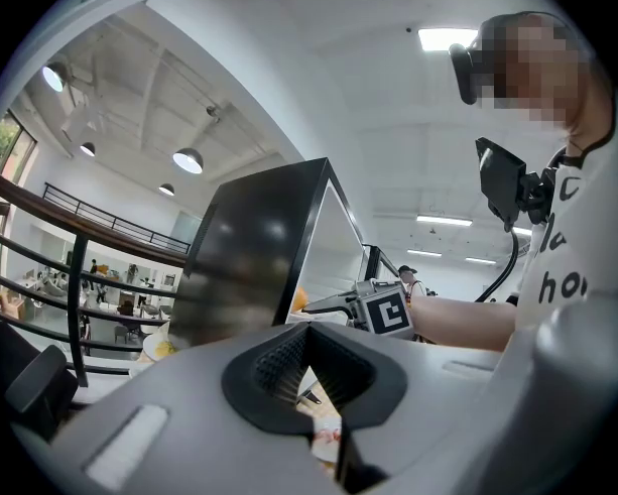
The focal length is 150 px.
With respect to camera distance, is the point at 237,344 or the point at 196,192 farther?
the point at 196,192

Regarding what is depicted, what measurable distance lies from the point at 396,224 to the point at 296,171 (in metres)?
5.002

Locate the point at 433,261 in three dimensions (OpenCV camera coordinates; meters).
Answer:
(4.974, 0.553, 5.073)

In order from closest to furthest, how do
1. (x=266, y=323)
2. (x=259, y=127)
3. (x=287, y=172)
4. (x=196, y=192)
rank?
(x=266, y=323), (x=287, y=172), (x=259, y=127), (x=196, y=192)

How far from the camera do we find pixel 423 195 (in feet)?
9.721

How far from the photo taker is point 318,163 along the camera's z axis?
0.214 m

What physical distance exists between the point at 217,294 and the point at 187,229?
4898mm

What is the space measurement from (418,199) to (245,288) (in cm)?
422.9

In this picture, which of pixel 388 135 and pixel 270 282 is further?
pixel 388 135

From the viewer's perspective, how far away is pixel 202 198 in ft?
12.906

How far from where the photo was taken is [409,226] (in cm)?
418.2

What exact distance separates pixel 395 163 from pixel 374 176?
0.581 metres

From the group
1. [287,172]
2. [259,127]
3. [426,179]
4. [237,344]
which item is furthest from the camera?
[426,179]

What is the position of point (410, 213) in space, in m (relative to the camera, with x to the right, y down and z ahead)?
(2.828, -0.967, 3.709)

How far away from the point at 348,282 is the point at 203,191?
511.5 centimetres

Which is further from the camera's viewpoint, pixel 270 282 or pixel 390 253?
pixel 390 253

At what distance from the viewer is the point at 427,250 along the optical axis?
16.621 ft

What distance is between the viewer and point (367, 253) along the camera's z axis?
52.1cm

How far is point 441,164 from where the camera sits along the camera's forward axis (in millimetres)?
2113

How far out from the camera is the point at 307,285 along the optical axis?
0.568 metres

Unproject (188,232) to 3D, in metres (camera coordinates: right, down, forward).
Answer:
(-3.511, -0.450, 3.751)

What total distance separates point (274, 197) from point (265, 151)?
331.6cm

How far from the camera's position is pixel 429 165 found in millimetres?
2251
